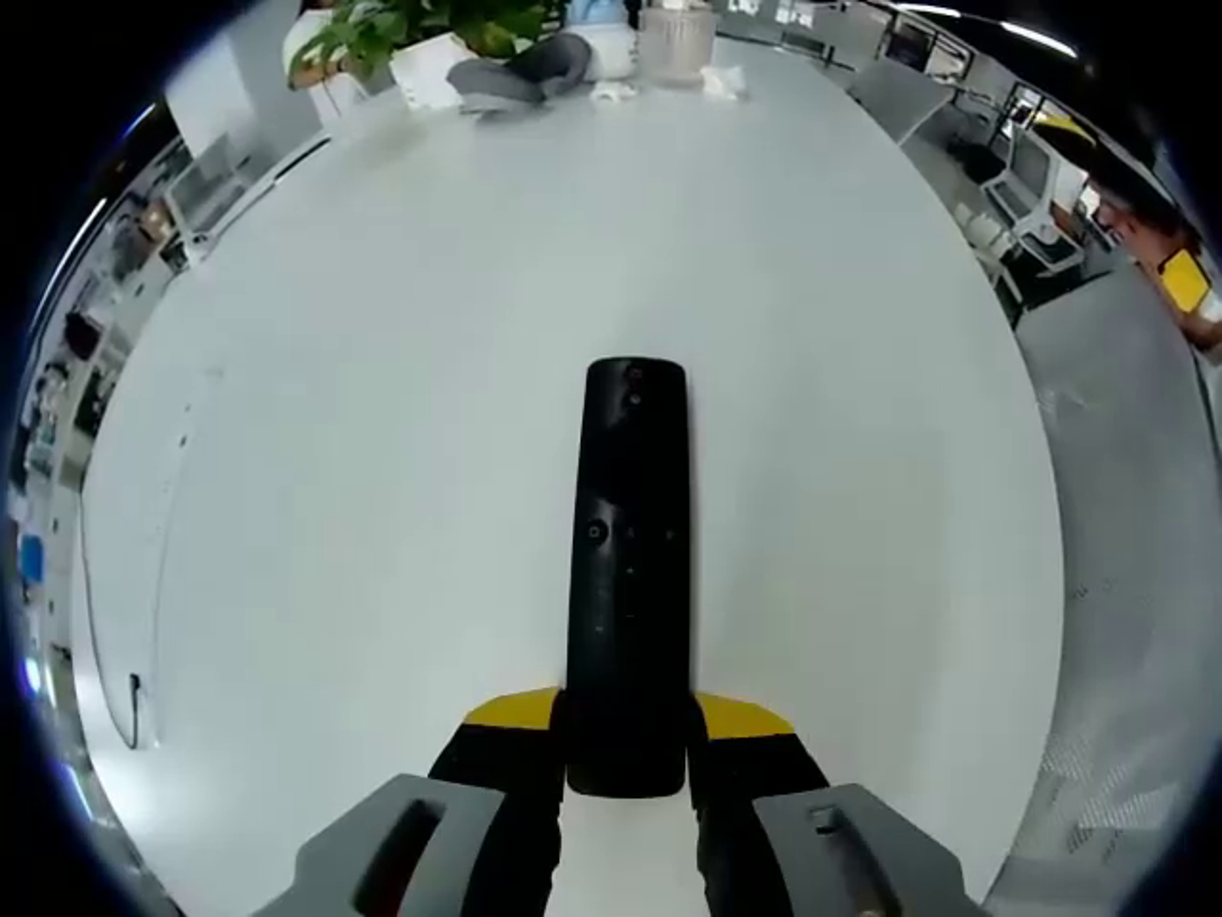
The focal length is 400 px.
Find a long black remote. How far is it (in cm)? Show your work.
Location: (631, 587)
Endpoints: (571, 575), (687, 580)
Size in the image = √((687 - 571)² + (580 - 575)²) = 116 px
Real size ≈ 3.4 cm
Depth = focal length × real size / size in the image = 400 × 3.4 / 116 = 11.7 cm
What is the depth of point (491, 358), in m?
0.160
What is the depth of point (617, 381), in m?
0.131
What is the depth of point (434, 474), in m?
0.144
